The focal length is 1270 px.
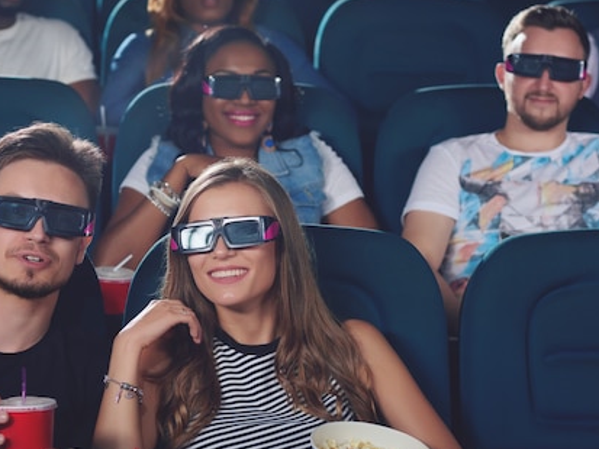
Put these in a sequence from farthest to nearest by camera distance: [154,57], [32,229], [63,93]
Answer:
[154,57] > [63,93] > [32,229]

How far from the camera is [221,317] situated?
1.90 m

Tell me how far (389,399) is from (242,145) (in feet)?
3.06

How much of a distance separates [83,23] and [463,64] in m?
1.07

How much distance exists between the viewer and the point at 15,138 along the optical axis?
1.80 meters

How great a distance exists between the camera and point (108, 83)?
10.6 feet

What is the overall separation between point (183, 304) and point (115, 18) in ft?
5.94

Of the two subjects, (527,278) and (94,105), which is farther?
(94,105)

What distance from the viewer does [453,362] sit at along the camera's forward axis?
2060 mm

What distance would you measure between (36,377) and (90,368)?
0.26ft

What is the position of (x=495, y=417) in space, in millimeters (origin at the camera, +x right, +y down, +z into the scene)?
(293, 290, 1929)

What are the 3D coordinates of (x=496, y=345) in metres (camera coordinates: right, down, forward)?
(0.30, 0.18, 1.93)

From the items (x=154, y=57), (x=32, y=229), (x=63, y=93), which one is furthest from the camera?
(x=154, y=57)

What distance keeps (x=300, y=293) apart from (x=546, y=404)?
16.4 inches

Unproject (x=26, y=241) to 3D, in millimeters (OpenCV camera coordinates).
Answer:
(-370, 23, 1720)

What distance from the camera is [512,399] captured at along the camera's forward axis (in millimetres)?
1932

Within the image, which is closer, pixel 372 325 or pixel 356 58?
pixel 372 325

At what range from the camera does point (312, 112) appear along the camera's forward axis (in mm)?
2774

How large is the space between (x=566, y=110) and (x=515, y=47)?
0.59 ft

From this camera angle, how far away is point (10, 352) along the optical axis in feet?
5.78

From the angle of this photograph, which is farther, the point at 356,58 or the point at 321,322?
the point at 356,58

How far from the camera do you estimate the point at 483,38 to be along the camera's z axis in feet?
11.2

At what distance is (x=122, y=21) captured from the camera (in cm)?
344
